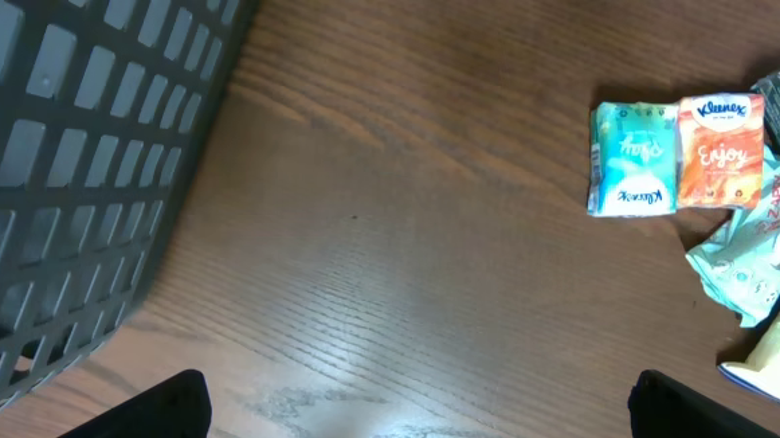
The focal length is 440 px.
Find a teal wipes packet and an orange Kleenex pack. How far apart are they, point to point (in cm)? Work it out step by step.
Teal wipes packet: pixel (634, 128), depth ~ 28.2 cm
Orange Kleenex pack: pixel (721, 118), depth ~ 28.0 cm
Gap in the image plane ~ 5.7 cm
Depth gap = 28.2 - 28.0 = 0.2 cm
Distance = sqrt(gap in the image plane**2 + depth gap**2) = sqrt(5.7**2 + 0.2**2) = 5.7 cm
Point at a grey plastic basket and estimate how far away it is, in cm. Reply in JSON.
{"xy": [106, 71], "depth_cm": 18.4}
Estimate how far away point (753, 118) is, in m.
0.281
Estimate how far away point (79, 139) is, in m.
0.185
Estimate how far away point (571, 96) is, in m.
0.313
